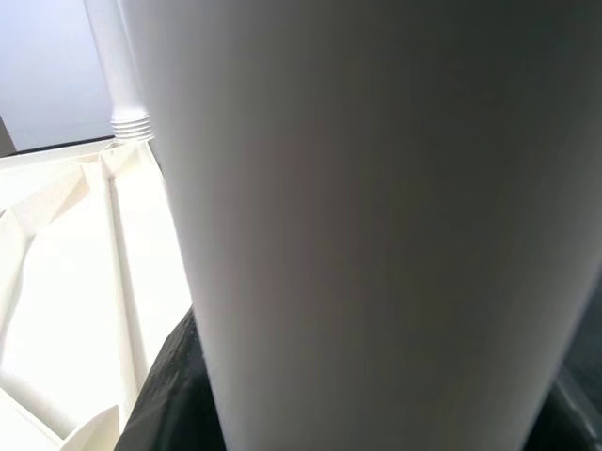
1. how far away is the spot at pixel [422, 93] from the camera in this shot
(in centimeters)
I'd estimate 4.0 centimeters.
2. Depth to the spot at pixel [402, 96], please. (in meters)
The camera is 0.040 meters from the spot at pixel [402, 96].
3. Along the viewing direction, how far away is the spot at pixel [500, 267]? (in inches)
1.9 inches from the camera.
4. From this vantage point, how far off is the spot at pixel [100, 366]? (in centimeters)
Approximately 20.1 centimeters.
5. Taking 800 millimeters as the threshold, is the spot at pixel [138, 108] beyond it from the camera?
No
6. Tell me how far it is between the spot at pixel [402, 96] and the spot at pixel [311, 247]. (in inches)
Looks like 0.8 inches.
